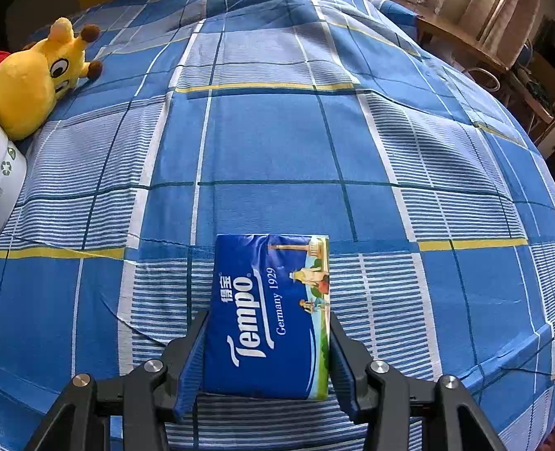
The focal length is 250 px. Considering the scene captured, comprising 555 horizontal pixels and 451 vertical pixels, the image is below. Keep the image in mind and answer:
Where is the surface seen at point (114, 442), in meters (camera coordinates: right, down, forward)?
(-0.086, 0.114, 0.075)

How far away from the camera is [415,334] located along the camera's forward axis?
12.0cm

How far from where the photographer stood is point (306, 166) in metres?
0.167

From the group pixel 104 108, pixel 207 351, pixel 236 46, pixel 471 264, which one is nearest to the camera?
pixel 207 351

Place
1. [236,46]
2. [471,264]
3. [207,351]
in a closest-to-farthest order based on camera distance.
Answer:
[207,351] < [471,264] < [236,46]

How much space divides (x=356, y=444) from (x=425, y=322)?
0.261 ft

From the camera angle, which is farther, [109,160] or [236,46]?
[236,46]

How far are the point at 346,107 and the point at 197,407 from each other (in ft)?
0.783

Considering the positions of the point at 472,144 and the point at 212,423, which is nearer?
the point at 212,423

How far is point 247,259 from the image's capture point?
0.355 ft

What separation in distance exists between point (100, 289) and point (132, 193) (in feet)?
0.216

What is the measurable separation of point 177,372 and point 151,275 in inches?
2.78

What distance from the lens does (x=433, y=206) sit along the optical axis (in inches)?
6.41

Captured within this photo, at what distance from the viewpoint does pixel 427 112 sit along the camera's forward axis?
0.218 meters

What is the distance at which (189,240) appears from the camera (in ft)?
0.446

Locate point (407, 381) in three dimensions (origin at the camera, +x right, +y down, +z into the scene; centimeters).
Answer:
(4.4, 5.0, 6.4)

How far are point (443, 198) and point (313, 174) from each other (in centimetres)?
10.7

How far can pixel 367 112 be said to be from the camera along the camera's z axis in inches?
7.81

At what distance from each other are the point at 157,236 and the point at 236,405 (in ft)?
0.332

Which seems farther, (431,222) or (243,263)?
(431,222)

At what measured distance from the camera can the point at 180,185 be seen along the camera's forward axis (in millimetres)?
152

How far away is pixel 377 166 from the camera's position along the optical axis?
0.568ft

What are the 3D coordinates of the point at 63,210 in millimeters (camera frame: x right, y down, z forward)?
(-156, -16, 137)
